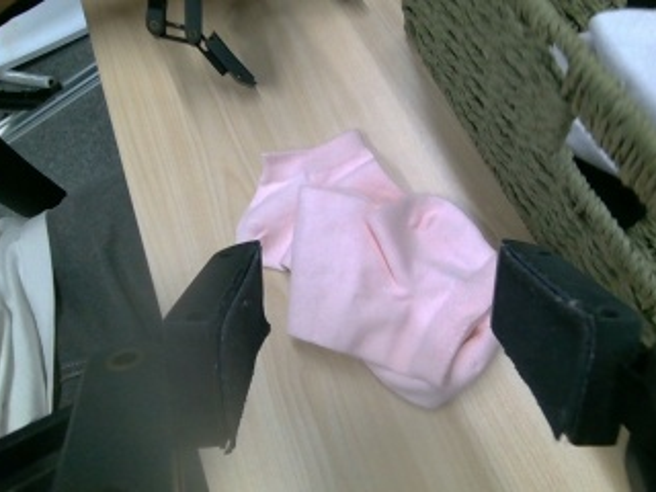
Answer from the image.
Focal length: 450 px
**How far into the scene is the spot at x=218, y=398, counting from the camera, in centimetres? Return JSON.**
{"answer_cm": 7.0}

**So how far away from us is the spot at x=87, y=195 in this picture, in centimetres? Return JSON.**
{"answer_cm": 41.8}

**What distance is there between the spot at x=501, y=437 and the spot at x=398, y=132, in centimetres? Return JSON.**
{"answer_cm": 17.3}

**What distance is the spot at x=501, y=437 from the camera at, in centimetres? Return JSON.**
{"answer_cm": 20.4}

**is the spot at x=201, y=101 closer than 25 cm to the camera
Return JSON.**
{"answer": false}

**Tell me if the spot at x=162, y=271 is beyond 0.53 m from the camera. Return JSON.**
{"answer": false}

